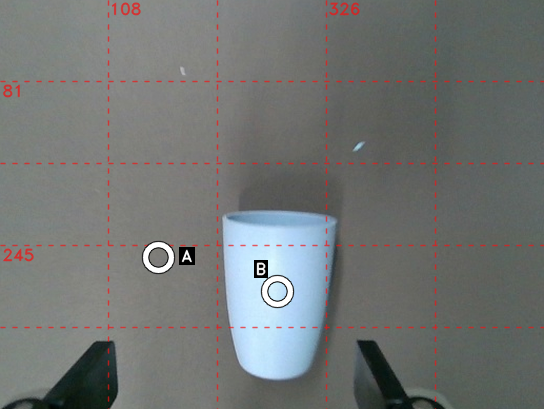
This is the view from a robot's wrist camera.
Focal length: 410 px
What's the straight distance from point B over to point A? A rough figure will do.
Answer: Around 113 mm.
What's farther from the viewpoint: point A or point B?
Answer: Point A.
